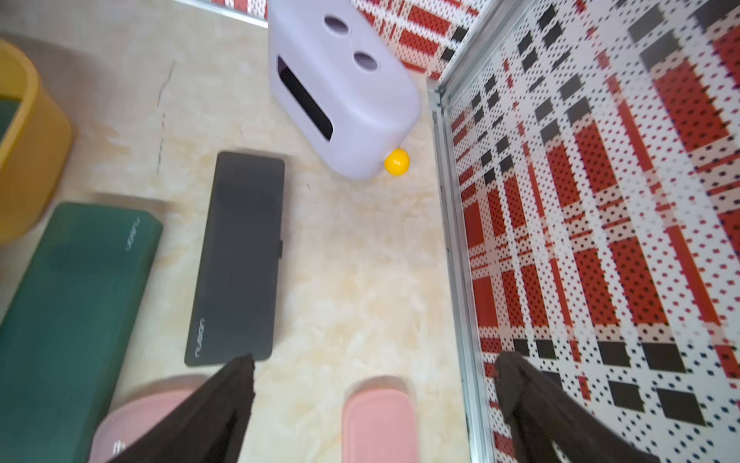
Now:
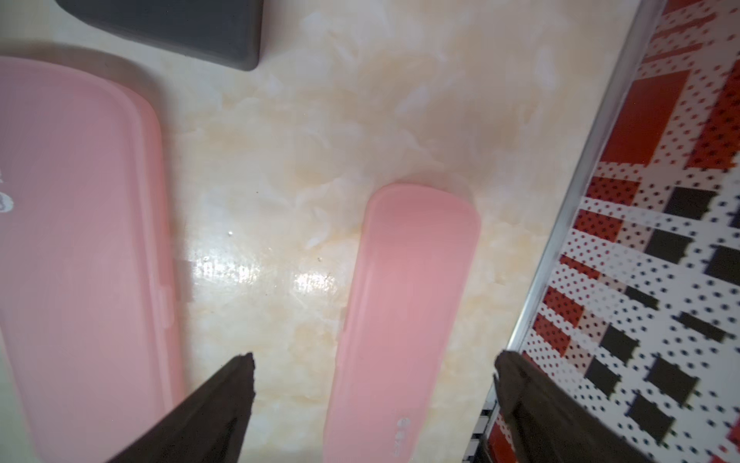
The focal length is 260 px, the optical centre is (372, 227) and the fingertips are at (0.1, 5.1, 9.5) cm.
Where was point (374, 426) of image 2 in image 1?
out of view
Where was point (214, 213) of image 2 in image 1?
[243, 460]
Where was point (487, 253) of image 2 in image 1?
[428, 423]
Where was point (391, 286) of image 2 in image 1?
out of view
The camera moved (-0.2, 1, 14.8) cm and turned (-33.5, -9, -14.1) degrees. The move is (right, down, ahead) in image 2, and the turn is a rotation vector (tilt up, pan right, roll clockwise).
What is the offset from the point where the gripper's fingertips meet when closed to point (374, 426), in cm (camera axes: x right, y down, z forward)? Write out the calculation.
Match in image 1: out of view, so can't triangulate
Depth by eye ~ 20.4 cm
Right of the camera ~ 0.1 cm
Down from the camera ~ 14.6 cm
From the fingertips = (right, down, depth) - fingertips = (0.1, 14.6, 20.4) - (0.1, 5.1, 9.5) = (0.0, 9.5, 10.9) cm
Would the fingertips close on that exact spot? no
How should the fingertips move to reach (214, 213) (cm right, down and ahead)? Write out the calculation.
Match in image 1: (243, 460)
Lens distortion: small
Without the rotation = (243, 460) rotated by (33.5, 9, 14.1) degrees = (291, 239)
Disparity in x = 291 - 214 = 77 px
Pixels from centre = 291 - 372 = -81 px
Depth = (focal length * move right - pixels from centre * move ahead) / disparity = (260 * (-0.2) - (-81) * 14.8) / 77 = (-52 - (-1198.8)) / 77 = 1146.8 / 77 = 14.9 cm
Right of the camera = (x - centre x) * depth / focal length = (214 - 372) * 14.9 / 260 = -9.1 cm
Down from the camera = (y - centre y) * depth / focal length = (213 - 227) * 14.9 / 260 = -0.8 cm
From the fingertips = (right, down, depth) - fingertips = (-9.1, -0.8, 14.9) - (0.1, 5.1, 9.5) = (-9.2, -5.9, 5.4) cm
Would the fingertips close on that exact spot? no
